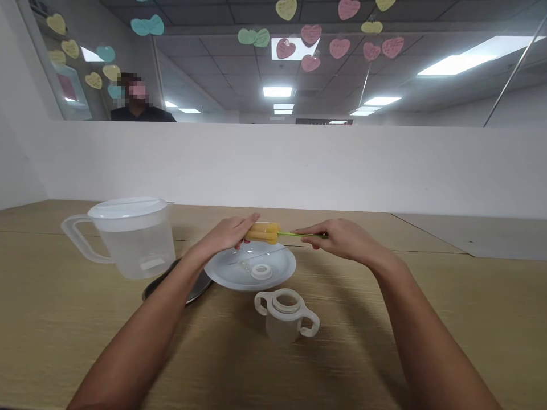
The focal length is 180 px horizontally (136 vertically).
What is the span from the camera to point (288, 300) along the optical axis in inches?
10.26

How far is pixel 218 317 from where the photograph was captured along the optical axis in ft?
1.025

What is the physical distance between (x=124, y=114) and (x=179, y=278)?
70.29 inches

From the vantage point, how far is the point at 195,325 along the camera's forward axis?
0.974 feet

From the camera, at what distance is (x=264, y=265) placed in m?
0.423

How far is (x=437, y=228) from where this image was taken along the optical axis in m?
0.816

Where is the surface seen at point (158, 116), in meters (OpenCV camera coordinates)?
(-0.902, -0.923, 1.351)

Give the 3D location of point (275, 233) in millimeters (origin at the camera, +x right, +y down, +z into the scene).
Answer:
(2, 63, 307)

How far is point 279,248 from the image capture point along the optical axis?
1.487 ft

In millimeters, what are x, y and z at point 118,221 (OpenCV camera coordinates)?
(-301, 42, 330)

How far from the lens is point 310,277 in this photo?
1.415 ft

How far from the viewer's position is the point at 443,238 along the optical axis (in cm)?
74.1

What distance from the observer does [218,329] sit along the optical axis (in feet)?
0.960

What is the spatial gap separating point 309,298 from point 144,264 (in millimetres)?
393
